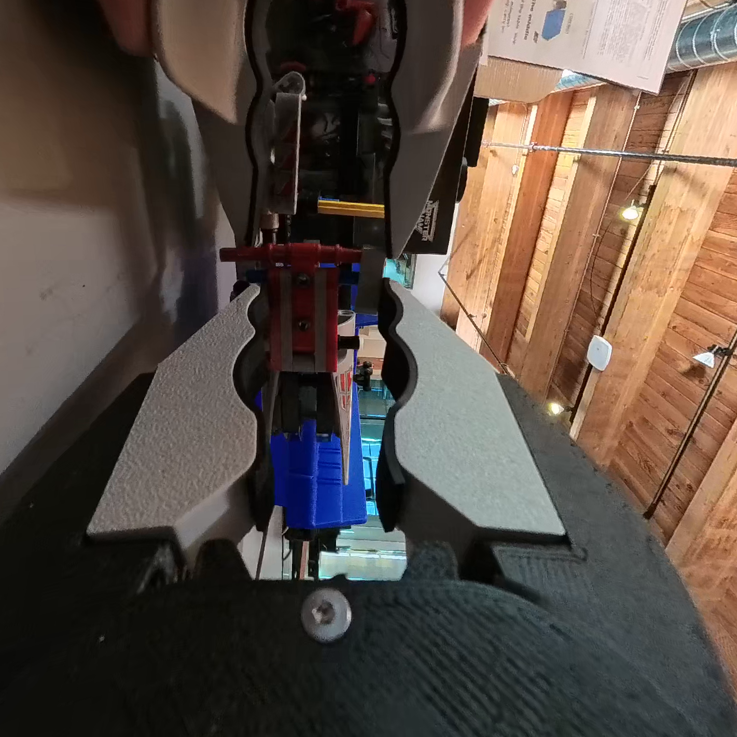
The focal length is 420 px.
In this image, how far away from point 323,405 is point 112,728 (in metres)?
0.128

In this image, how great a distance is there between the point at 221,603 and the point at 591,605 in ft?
0.155

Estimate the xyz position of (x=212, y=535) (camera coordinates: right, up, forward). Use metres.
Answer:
(-0.026, -0.026, 0.068)

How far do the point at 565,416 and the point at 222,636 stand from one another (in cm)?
533.8

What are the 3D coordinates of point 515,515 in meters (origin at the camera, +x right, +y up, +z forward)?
(0.022, -0.022, 0.070)

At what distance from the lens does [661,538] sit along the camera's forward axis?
3.688 metres

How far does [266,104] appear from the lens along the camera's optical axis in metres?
0.121

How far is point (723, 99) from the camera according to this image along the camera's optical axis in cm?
274.3

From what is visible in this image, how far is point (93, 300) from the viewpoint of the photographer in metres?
0.092

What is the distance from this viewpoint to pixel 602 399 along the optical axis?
3929 millimetres

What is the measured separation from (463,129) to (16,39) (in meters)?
0.253

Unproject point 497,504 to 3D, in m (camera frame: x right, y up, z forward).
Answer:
(0.020, -0.021, 0.072)

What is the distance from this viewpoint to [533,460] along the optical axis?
0.079m

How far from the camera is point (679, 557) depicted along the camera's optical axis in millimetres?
3047

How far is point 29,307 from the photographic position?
71 millimetres

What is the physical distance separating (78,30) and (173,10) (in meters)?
0.024

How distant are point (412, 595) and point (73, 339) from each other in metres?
0.084

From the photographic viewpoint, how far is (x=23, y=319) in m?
0.070
